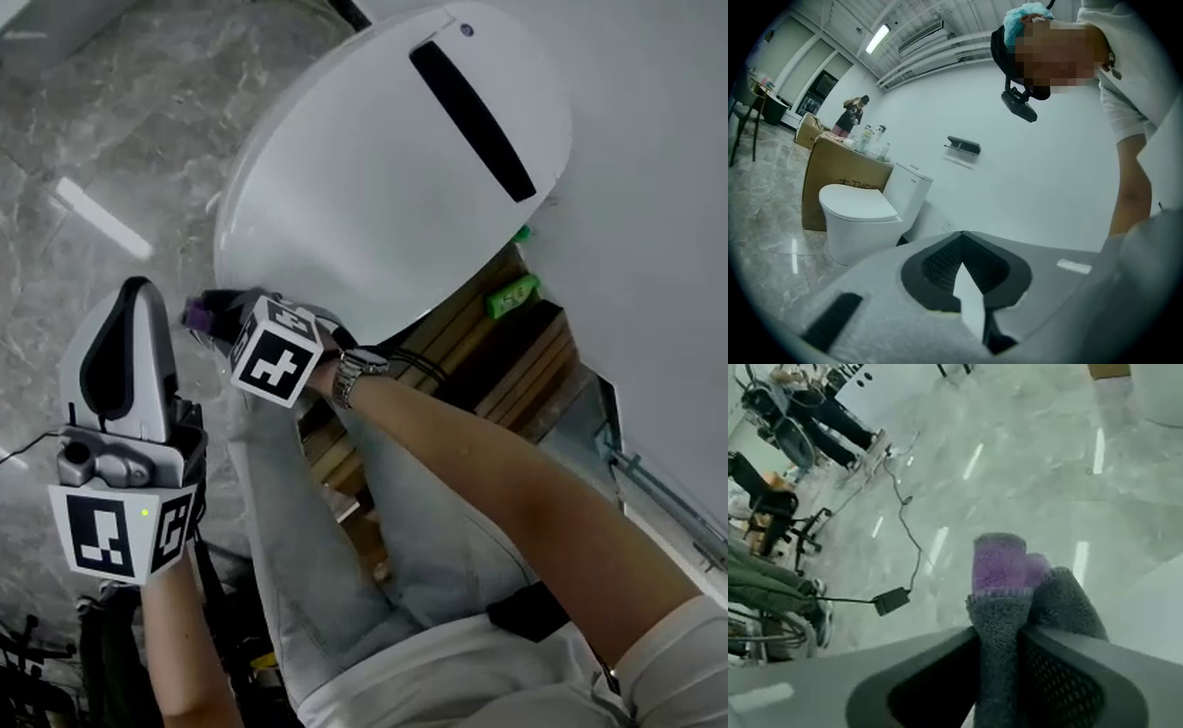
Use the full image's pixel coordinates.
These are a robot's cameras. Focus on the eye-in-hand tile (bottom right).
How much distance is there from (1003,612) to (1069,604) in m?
0.034

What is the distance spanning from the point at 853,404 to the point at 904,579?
8.816ft

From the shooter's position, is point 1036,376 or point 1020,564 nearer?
point 1020,564

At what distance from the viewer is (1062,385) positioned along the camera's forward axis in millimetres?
801

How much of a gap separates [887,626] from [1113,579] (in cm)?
86.7

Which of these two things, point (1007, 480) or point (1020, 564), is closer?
point (1020, 564)

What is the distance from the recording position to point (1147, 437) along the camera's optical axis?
482 mm

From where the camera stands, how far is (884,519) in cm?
129.8

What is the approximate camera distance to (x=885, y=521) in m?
1.273

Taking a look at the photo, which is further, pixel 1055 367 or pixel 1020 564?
pixel 1055 367

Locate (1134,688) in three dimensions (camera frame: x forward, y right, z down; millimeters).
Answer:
(45, 47, 42)

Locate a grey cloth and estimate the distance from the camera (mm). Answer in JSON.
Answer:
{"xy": [1000, 645], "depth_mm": 98}

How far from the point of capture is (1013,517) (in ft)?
2.375

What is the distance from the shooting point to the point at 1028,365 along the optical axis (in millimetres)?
1050

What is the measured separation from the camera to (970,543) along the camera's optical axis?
0.805m

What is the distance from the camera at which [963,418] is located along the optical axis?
1206 millimetres

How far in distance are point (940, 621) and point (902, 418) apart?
1.925 meters

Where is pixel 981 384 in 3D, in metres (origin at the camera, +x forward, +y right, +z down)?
(1.291, 0.139, -1.115)
